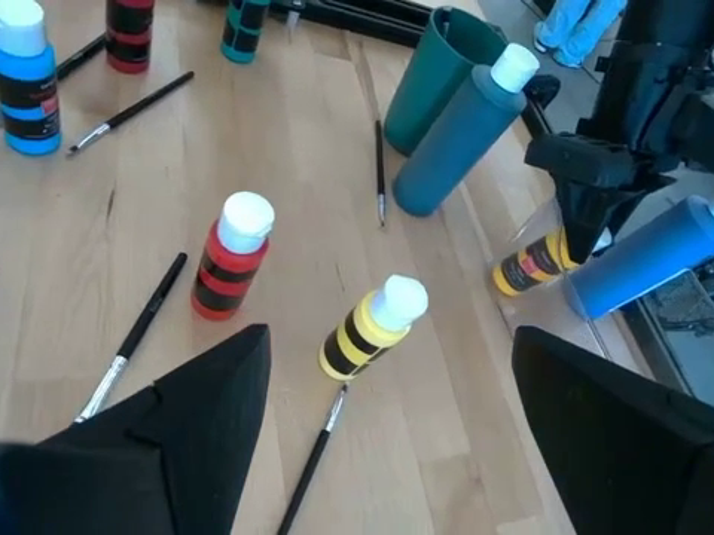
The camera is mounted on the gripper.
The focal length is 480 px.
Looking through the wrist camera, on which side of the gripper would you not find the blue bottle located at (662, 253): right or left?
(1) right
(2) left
(2) left
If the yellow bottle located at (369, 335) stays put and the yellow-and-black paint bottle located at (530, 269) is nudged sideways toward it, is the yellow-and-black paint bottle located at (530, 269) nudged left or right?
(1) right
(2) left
(2) left
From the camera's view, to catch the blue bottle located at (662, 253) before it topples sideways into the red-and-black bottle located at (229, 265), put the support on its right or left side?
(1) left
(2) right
(1) left
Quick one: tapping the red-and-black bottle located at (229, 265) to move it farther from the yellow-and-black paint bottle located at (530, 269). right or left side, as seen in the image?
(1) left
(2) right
(2) right
